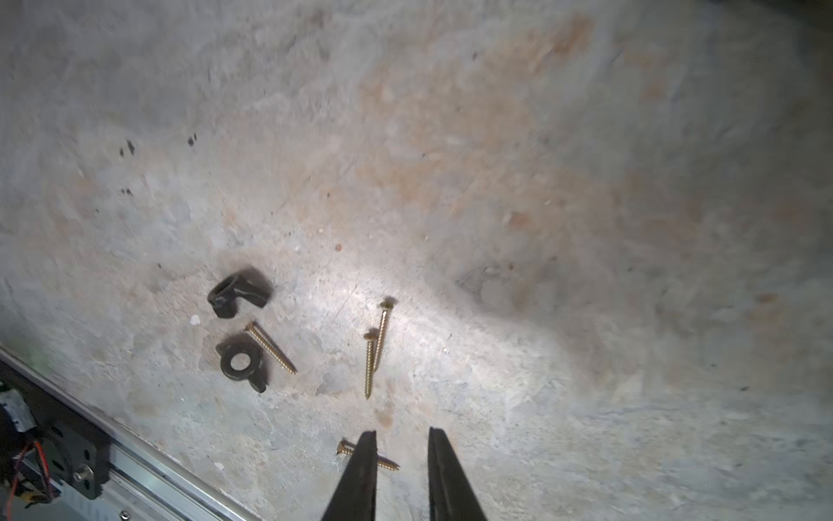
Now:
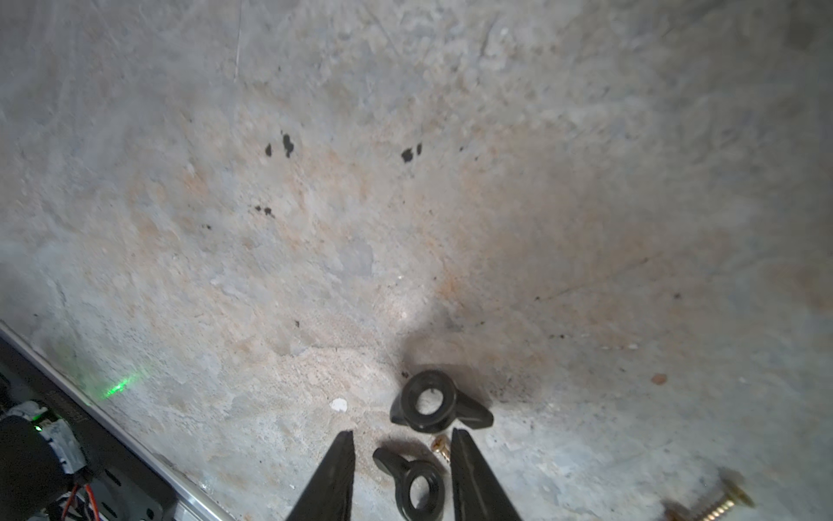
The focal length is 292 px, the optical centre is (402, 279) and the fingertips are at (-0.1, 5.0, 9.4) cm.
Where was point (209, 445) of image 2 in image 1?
[124, 384]
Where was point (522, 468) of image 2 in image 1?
[298, 331]
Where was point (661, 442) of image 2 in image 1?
[353, 288]
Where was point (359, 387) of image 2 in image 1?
[202, 302]
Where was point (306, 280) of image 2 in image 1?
[158, 233]
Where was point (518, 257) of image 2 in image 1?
[256, 190]
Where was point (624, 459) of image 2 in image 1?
[341, 306]
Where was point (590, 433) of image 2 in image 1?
[322, 293]
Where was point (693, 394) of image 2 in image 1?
[354, 252]
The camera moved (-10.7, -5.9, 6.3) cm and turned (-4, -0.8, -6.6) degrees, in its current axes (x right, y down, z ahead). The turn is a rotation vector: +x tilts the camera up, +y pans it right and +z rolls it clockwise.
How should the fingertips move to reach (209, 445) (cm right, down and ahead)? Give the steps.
In image 1: (124, 384)
Lens distortion: small
With the camera's turn undone = (124, 384) rotated by (4, 0.8, 6.6) degrees = (128, 329)
Shift in y = 329 − 445 = -116 px
Pixels from centre = 329 − 279 = 50 px
Depth = (focal length × move down − pixels from centre × move ahead) ÷ shift = (292 × (-5.9) − 50 × 6.3) ÷ (-116) = (-1722.8 − 315) ÷ (-116) = -2037.8 ÷ (-116) = 17.6 cm
Right of the camera ≈ -11.7 cm
Down from the camera ≈ 9.3 cm
Offset = (right, down, depth) − fingertips = (-11.7, 9.3, 17.6) − (-0.1, 5.0, 9.4) = (-11.6, 4.3, 8.2) cm
If I closed now, would that point be between the fingertips? no
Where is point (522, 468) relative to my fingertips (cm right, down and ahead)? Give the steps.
In image 1: (298, 331)
Lens distortion: small
With the camera's turn undone = (298, 331) rotated by (4, 0.8, 6.6) degrees = (299, 298)
Shift in x = 299 − 522 = -223 px
Pixels from centre = 299 − 402 = -103 px
Depth = (focal length × move right − pixels from centre × move ahead) ÷ shift = (292 × (-10.7) − (-103) × 6.3) ÷ (-223) = (-3124.4 − (-648.9)) ÷ (-223) = -2475.5 ÷ (-223) = 11.1 cm
Right of the camera ≈ 4.6 cm
Down from the camera ≈ 6.7 cm
Offset = (right, down, depth) − fingertips = (4.6, 6.7, 11.1) − (-0.1, 5.0, 9.4) = (4.7, 1.7, 1.7) cm
If I closed now, would that point be between the fingertips? no
